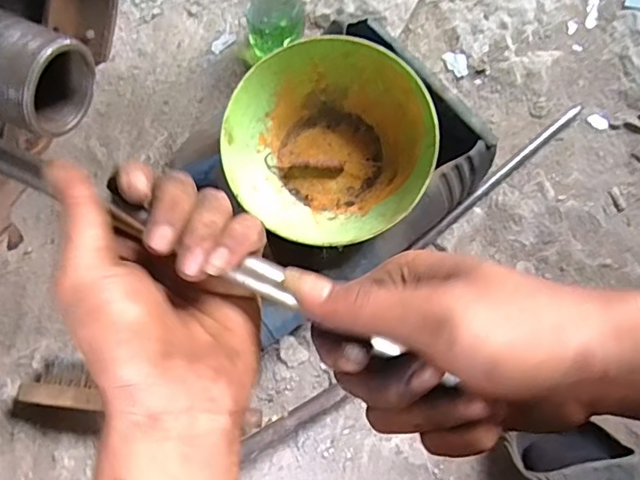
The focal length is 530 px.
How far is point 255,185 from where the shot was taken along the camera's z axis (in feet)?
1.690

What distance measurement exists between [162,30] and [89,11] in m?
0.352

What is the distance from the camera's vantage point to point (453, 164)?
20.65 inches

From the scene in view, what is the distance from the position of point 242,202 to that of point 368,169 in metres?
0.140

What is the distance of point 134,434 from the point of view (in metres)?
0.204

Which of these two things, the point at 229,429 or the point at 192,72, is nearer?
the point at 229,429

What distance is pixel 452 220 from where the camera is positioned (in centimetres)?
58.1

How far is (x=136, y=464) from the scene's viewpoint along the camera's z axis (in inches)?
8.04

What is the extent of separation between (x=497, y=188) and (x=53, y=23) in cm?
47.7

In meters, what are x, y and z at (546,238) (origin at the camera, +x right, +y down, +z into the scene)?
(0.252, -0.002, 0.595)

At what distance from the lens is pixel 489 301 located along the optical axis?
198 millimetres

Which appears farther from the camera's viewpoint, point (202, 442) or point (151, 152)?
point (151, 152)

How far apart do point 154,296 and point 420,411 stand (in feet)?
0.396

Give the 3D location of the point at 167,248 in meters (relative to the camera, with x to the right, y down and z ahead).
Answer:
(-0.066, 0.004, 0.229)

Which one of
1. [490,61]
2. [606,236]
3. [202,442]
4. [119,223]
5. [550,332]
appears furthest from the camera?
[490,61]

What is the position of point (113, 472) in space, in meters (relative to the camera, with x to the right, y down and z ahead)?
(-0.081, 0.091, 0.206)

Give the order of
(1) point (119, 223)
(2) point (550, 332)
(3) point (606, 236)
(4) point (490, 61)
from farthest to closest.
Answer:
(4) point (490, 61) → (3) point (606, 236) → (1) point (119, 223) → (2) point (550, 332)

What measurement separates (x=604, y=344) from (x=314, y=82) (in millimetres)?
406

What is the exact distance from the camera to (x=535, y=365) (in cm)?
19.1

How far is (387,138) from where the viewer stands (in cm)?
54.3

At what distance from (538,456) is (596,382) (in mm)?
336

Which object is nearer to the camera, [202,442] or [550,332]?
[550,332]

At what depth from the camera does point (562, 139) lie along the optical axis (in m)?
0.626
